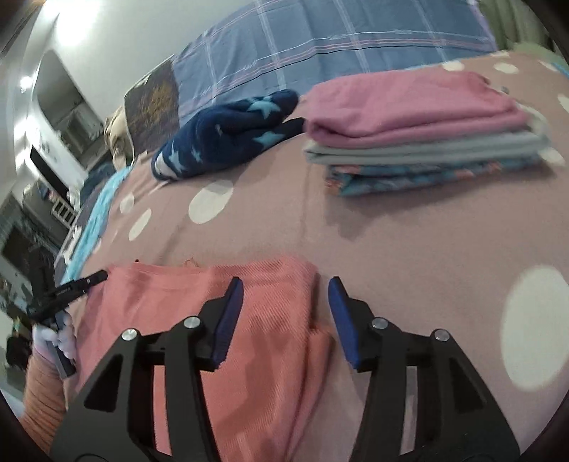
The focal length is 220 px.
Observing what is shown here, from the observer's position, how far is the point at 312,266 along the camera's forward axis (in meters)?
0.143

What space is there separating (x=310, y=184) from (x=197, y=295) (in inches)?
5.47

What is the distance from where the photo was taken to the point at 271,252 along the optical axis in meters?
0.170

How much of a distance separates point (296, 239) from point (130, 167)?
2.838 ft

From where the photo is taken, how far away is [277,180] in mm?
229

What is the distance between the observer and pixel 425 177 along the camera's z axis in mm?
134

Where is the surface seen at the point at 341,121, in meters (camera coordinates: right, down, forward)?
(0.037, -0.069, 0.130)

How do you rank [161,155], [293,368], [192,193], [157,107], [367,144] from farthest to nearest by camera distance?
1. [157,107]
2. [161,155]
3. [192,193]
4. [367,144]
5. [293,368]

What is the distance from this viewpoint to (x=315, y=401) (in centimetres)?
8.9

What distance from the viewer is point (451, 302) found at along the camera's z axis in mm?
89

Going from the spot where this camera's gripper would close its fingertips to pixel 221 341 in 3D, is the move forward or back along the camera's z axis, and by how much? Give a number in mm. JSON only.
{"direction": "back", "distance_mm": 54}

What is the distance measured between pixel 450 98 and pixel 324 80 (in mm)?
632

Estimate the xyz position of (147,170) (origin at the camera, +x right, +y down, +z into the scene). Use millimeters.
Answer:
(-465, -190, 620)

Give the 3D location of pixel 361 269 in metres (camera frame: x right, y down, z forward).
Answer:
(0.048, 0.027, 0.130)

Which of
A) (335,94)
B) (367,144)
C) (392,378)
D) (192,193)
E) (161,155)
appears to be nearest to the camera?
(392,378)

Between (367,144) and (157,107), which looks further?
(157,107)

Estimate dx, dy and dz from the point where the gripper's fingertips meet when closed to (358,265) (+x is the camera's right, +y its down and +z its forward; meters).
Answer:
(0.046, -0.011, 0.004)

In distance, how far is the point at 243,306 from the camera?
144 millimetres

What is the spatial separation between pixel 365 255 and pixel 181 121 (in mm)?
1068

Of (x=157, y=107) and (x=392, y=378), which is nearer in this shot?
(x=392, y=378)

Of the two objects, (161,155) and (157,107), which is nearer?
(161,155)

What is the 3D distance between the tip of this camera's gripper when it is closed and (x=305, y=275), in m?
0.014

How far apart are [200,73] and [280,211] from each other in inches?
39.02

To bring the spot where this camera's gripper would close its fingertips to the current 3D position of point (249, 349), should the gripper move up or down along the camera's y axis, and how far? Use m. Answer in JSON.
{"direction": "down", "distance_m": 0.042}

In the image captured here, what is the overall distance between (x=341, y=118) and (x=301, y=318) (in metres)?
0.130

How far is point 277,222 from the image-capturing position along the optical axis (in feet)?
0.618

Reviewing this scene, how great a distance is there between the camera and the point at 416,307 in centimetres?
9.9
